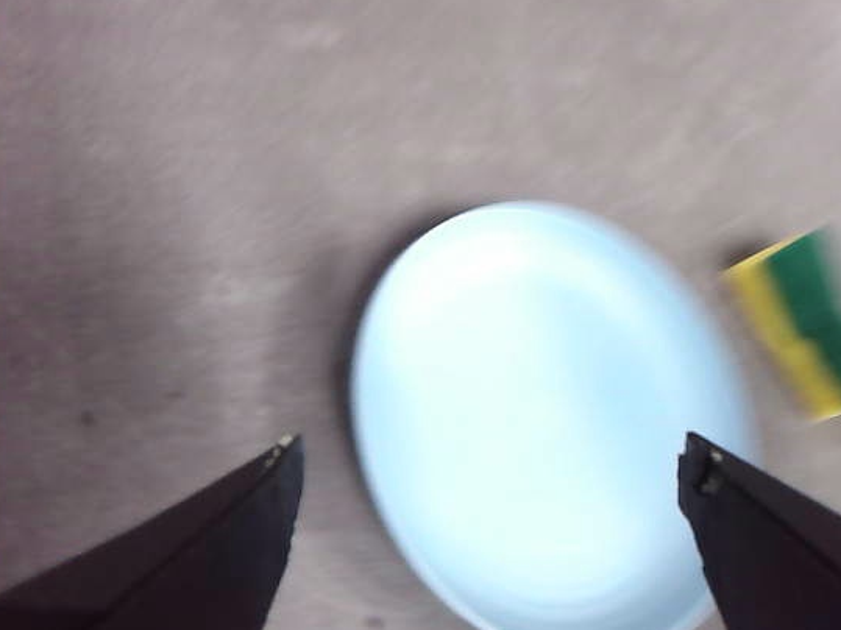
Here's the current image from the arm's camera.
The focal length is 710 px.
Is the plate seen at [551, 426] within a radius of 50 centimetres around the gripper fingertips?
1) Yes
2) No

1)

How far apart sideways are the gripper tips and the cloth seen at [816, 320], and in what direction?
1) right by 18.6 centimetres
2) left by 18.6 centimetres

1)

How far forward along the tool axis does the cloth seen at [816, 320] sit relative to the gripper's fingertips?
1) 14.6 centimetres
2) 8.0 centimetres
3) 26.7 centimetres

3)

